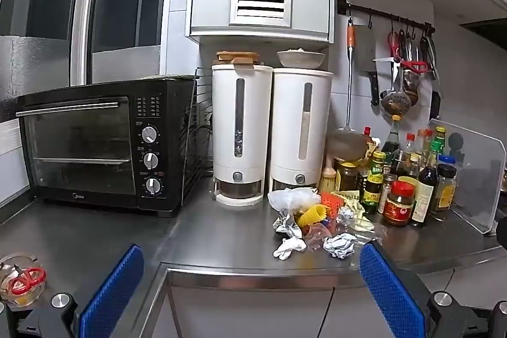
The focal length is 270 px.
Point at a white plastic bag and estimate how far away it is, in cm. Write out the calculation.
Position in the image: (297, 200)
Edge pixels: (270, 204), (319, 195)
Size in pixels = √((319 - 270)² + (204 - 195)²) = 50 px
Actual size ≈ 11.6 cm
Distance = focal length × actual size / size in pixels = 270 × 11.6 / 50 = 62.6 cm
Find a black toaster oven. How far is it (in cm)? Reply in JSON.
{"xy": [118, 144], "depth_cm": 60.5}
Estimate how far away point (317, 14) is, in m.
0.678
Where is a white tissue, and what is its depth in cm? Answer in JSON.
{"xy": [283, 252], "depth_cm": 53.2}
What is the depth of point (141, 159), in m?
0.610
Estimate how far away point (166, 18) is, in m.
0.852
